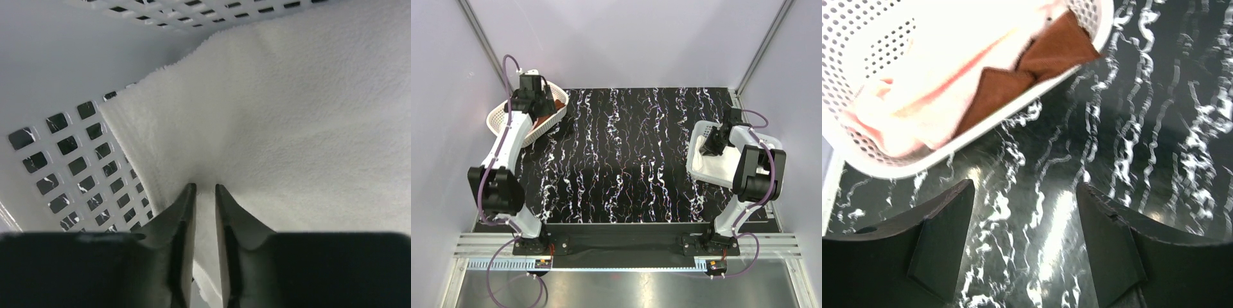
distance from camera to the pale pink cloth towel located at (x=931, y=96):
30 centimeters
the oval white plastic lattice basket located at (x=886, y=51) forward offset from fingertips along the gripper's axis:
26 centimeters
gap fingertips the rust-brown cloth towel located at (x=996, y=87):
17 centimeters
